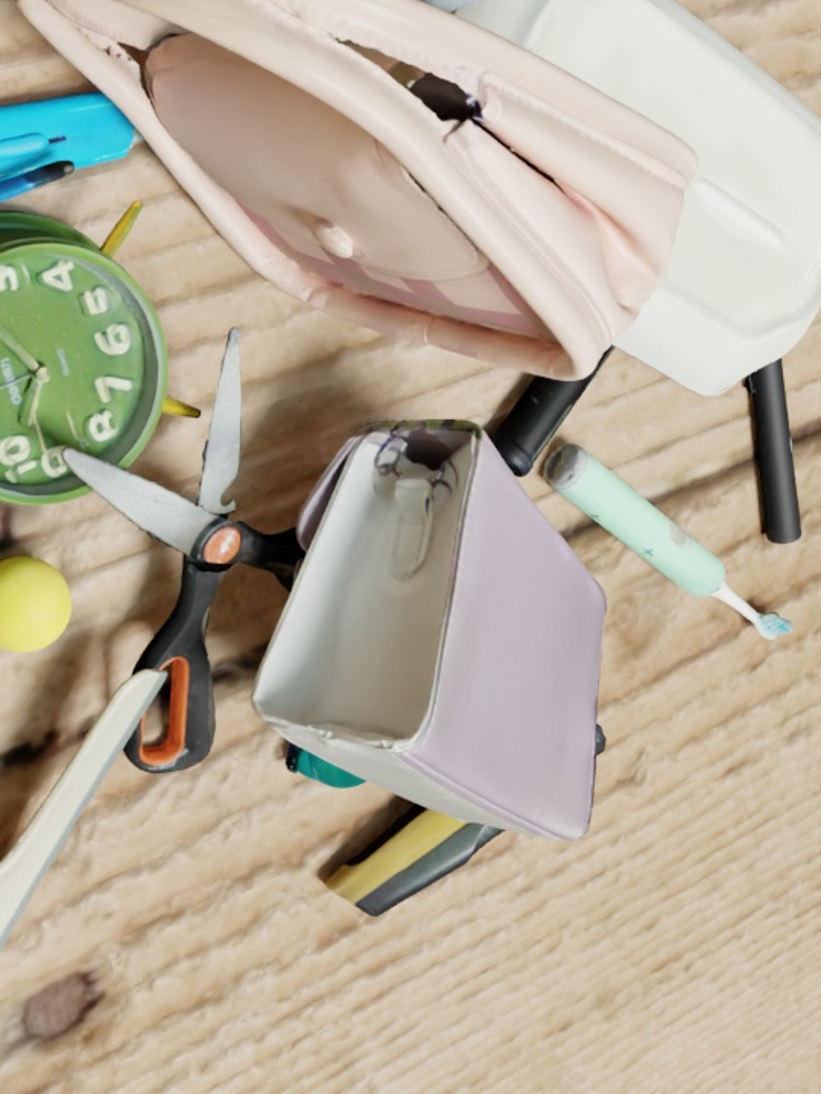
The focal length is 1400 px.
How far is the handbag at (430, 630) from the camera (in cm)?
64.3
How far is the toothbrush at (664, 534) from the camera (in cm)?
78.2
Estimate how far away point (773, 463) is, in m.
0.789
